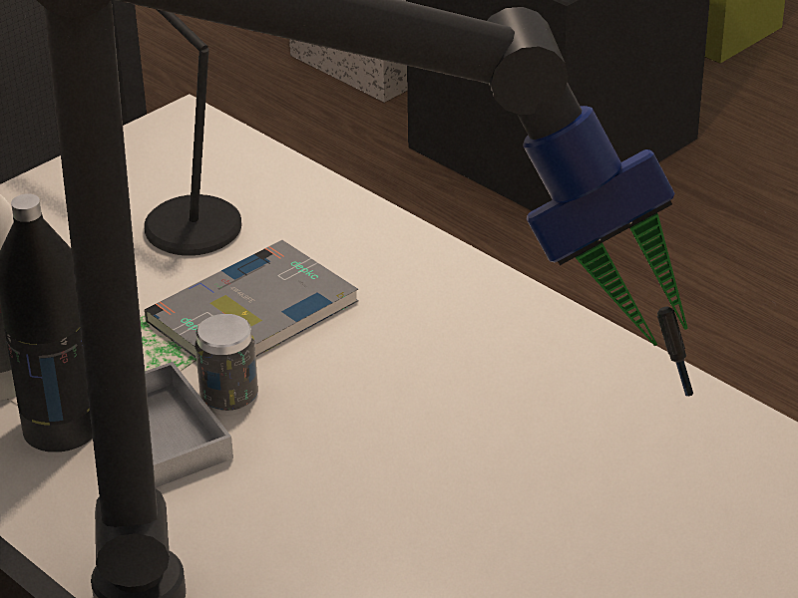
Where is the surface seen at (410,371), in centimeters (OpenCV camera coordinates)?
(1.4, 8.6, 227.9)

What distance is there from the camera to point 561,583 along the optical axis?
1.988 metres

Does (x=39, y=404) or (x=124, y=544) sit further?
(x=39, y=404)

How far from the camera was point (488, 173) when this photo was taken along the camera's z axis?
3.686 metres

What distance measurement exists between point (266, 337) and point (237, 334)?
123 mm

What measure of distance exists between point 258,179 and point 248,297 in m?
0.303

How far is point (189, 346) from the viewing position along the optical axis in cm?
230.7

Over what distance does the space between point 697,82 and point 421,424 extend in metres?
1.744

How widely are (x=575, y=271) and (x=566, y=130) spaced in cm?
171.4

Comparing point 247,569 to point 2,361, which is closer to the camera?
point 247,569

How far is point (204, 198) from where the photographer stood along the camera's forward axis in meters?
2.556

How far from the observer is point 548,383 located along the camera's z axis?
2.256 meters

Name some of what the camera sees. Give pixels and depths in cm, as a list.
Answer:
- book (257, 295): 237.2 cm
- screwdriver (674, 344): 187.1 cm

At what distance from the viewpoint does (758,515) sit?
2.066 meters

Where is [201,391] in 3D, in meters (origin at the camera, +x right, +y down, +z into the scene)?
(-0.229, 0.107, 2.222)

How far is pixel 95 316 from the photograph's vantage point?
5.692 ft

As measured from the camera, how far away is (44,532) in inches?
81.24

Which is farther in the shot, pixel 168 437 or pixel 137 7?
pixel 137 7
